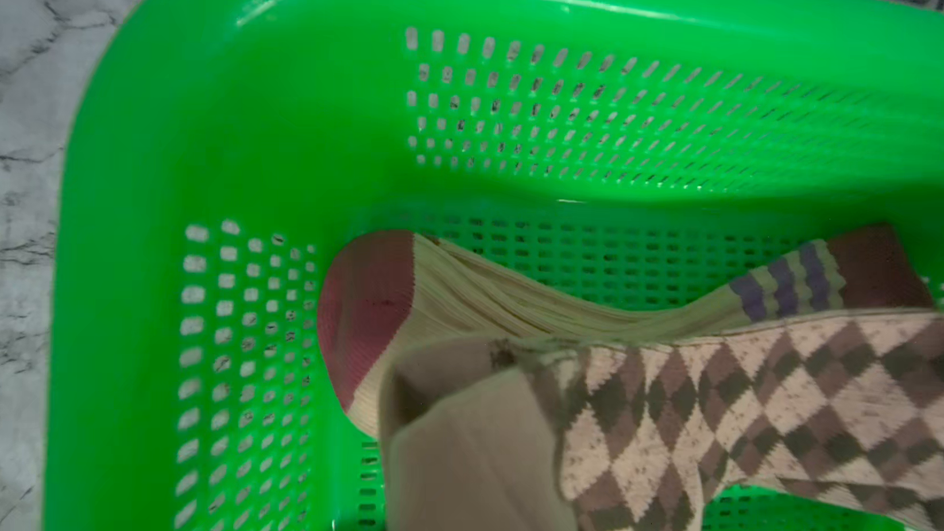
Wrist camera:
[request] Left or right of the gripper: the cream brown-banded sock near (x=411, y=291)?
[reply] Left
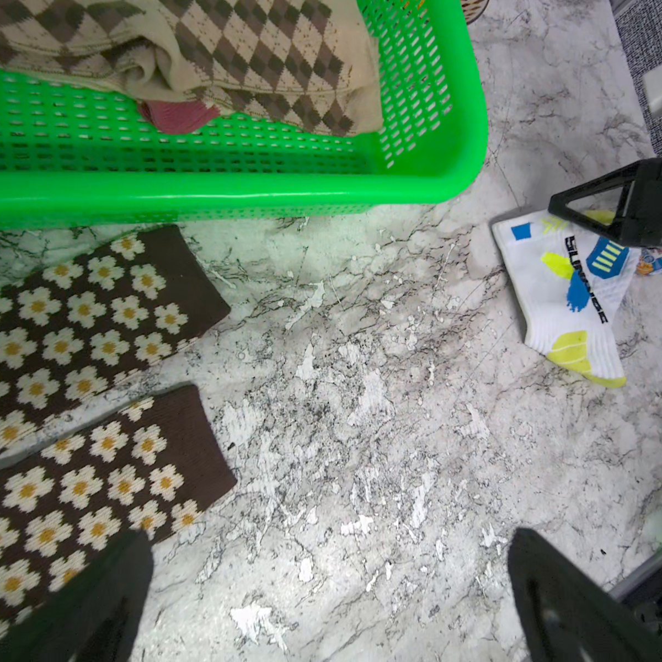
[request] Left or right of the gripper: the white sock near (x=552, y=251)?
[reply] Right
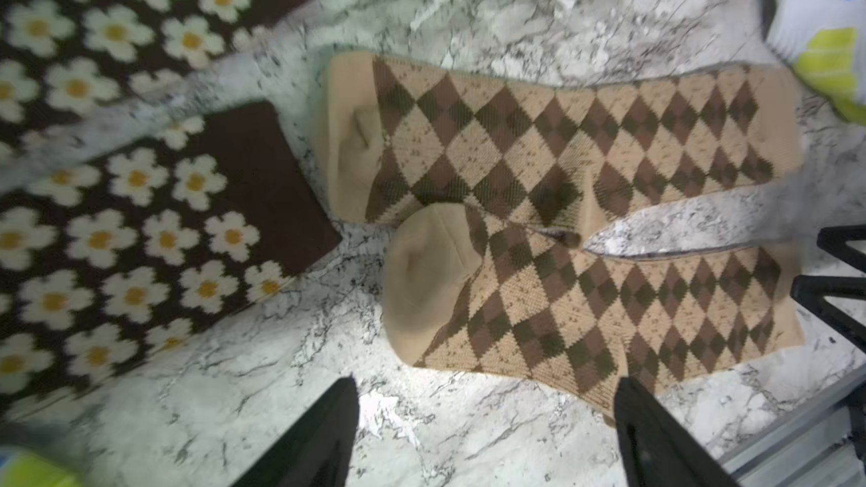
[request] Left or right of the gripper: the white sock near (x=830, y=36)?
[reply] Right
